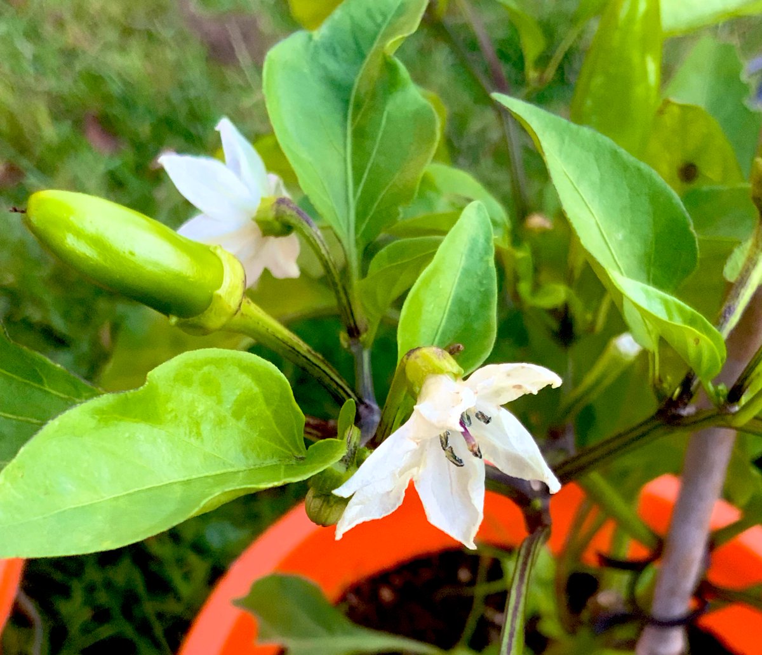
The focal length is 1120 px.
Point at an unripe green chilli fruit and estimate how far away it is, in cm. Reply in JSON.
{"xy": [136, 256], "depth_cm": 10.8}
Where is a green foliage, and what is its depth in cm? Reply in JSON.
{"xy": [628, 235], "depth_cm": 12.6}
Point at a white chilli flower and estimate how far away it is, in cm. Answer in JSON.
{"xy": [453, 450], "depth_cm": 11.7}
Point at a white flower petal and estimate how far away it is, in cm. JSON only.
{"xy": [380, 480], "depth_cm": 10.7}
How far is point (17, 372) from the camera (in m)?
0.12
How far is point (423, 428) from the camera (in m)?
0.11
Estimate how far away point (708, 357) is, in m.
0.12
